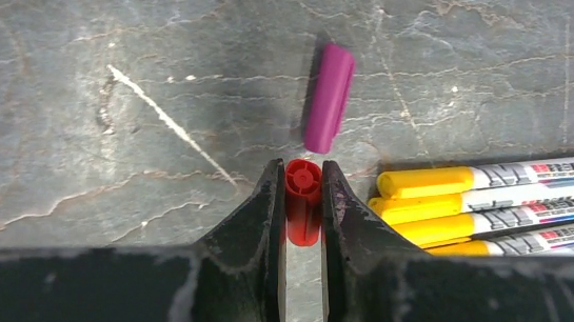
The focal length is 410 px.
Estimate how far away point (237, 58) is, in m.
0.15
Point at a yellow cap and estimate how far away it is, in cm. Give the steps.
Location: (451, 180)
Opposite edges: (378, 186), (473, 179)
Size in the image = √((473 − 378)² + (186 − 179)²) = 95 px
Physical size ≈ 4.2 cm
Depth = focal length × physical size / size in the image = 410 × 4.2 / 95 = 18.1 cm
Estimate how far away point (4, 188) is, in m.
0.14
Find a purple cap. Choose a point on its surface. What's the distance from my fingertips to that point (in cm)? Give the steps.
Where the fingertips would meet: pixel (305, 170), depth ≈ 14.9 cm
Purple cap: pixel (337, 71), depth ≈ 15.3 cm
Ahead = object depth − fingertip depth = 15.3 − 14.9 = 0.4 cm
Right of the fingertips ≈ 1.2 cm
Down from the fingertips ≈ -3.6 cm
Distance = √(ahead² + right² + down²) = √(0.4² + 1.2² + (-3.6)²) = 3.8 cm
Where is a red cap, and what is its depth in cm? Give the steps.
Location: (303, 175)
Opposite edges: (303, 160), (303, 245)
Size in the image = 245 − 160 = 85 px
Physical size ≈ 3.0 cm
Depth = focal length × physical size / size in the image = 410 × 3.0 / 85 = 14.5 cm
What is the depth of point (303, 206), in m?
0.13
